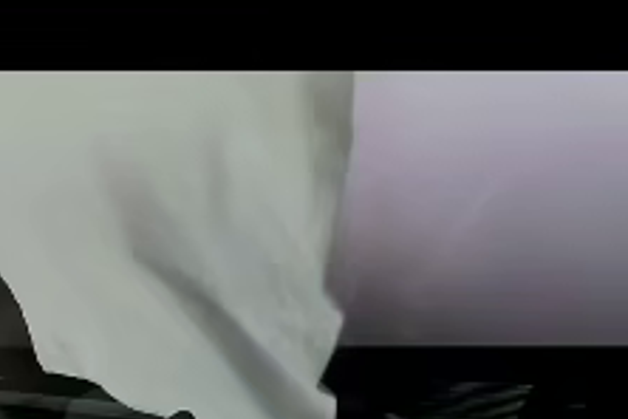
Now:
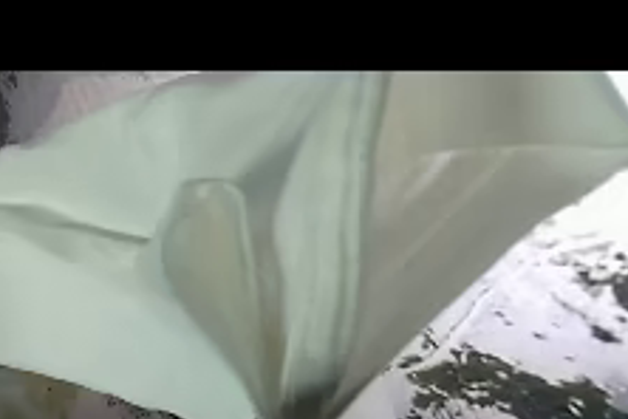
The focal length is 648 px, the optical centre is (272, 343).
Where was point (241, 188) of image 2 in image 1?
out of view
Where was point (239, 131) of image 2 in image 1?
out of view
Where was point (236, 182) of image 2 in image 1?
out of view
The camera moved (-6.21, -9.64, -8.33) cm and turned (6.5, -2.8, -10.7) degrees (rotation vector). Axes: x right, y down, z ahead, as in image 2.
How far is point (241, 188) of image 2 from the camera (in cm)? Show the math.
Same point in image 1: out of view, so can't triangulate
Depth ≈ 31.3 cm
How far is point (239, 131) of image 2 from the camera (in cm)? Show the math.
Same point in image 1: out of view, so can't triangulate
Depth ≈ 30.1 cm
